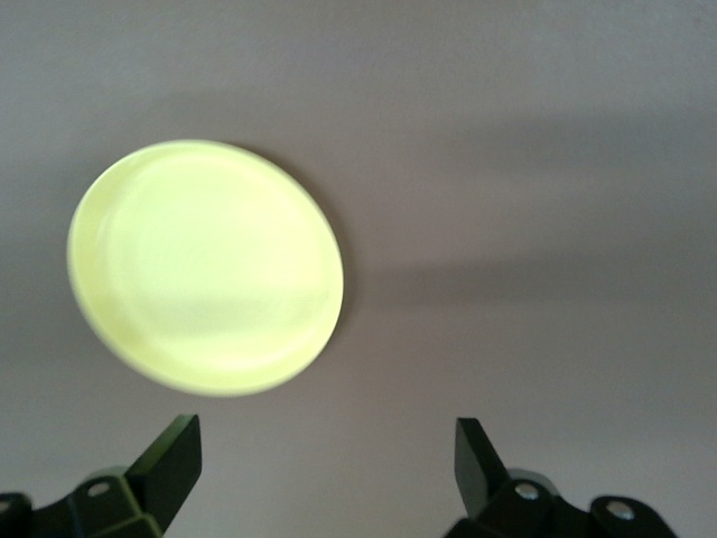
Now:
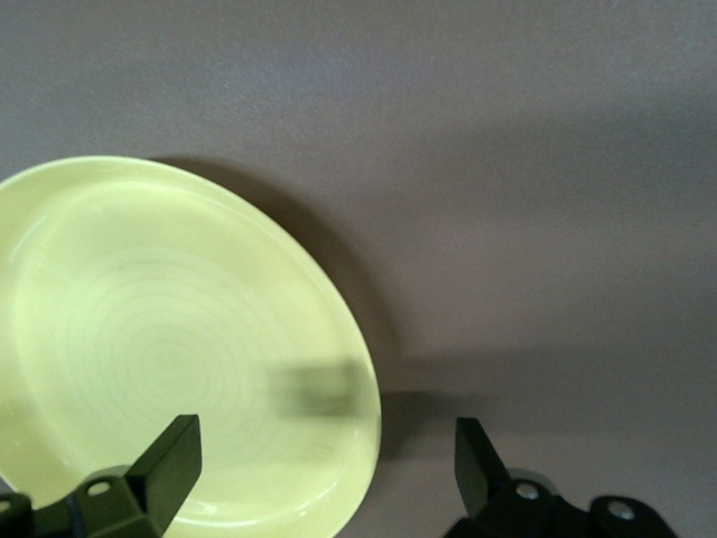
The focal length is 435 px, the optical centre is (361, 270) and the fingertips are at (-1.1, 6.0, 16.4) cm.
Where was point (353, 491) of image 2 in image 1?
[323, 336]
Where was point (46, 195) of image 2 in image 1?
[142, 164]
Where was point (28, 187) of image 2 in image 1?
[133, 160]
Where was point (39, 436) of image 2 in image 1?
[124, 314]
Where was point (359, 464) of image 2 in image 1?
[327, 321]
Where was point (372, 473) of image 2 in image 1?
[334, 325]
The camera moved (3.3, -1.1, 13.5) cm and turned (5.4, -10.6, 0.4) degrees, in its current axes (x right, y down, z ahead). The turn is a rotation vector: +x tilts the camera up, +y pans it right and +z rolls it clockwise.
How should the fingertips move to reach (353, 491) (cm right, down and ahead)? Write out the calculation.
Match in image 1: (323, 336)
Lens distortion: small
Corrected for the turn = (323, 336) rotated by (-5.4, 10.6, -0.4) degrees = (404, 379)
Shift in y = 379 - 491 = -112 px
Pixels from centre = 379 - 270 = 109 px
Depth = (focal length * move down - pixels from centre * move ahead) / shift = (435 * (-1.1) - 109 * 13.5) / (-112) = (-478.5 - 1471.5) / (-112) = -1950 / (-112) = 17.4 cm
Right of the camera = (x - centre x) * depth / focal length = (353 - 361) * 17.4 / 435 = -0.3 cm
Down from the camera = (y - centre y) * depth / focal length = (491 - 270) * 17.4 / 435 = 8.8 cm
Offset = (right, down, depth) - fingertips = (-0.3, 8.8, 17.4) - (-1.1, 6.0, 16.4) = (0.8, 2.8, 1.0) cm
Would closing now pinch that exact spot? no
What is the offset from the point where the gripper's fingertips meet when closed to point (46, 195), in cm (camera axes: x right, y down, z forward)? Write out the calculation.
Match in image 1: (142, 164)
Lens distortion: small
Corrected for the turn = (142, 164) rotated by (-5.4, 10.6, -0.4) degrees = (238, 214)
Shift in x = 238 - 46 = 192 px
Pixels from centre = 238 - 361 = -123 px
Depth = (focal length * move right - pixels from centre * move ahead) / shift = (435 * 3.3 - (-123) * 13.5) / 192 = (1435.5 - (-1660.5)) / 192 = 3096 / 192 = 16.1 cm
Right of the camera = (x - centre x) * depth / focal length = (46 - 361) * 16.1 / 435 = -11.7 cm
Down from the camera = (y - centre y) * depth / focal length = (195 - 270) * 16.1 / 435 = -2.8 cm
Offset = (right, down, depth) - fingertips = (-11.7, -2.8, 16.1) - (-1.1, 6.0, 16.4) = (-10.6, -8.8, -0.3) cm
Would closing now pinch that exact spot? no
